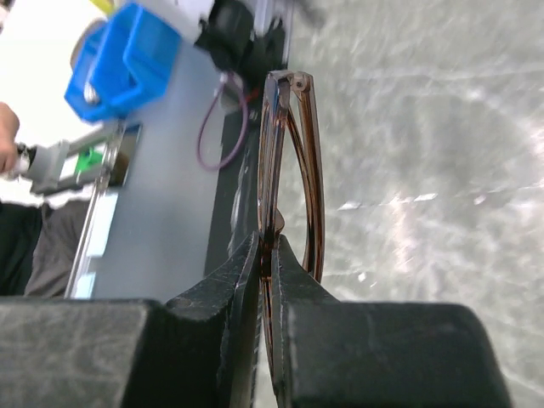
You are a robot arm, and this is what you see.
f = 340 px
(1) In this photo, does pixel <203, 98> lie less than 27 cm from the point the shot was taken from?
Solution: no
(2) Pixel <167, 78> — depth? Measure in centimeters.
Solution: Depth: 78 cm.
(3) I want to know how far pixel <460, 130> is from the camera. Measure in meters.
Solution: I'd estimate 0.36 m.
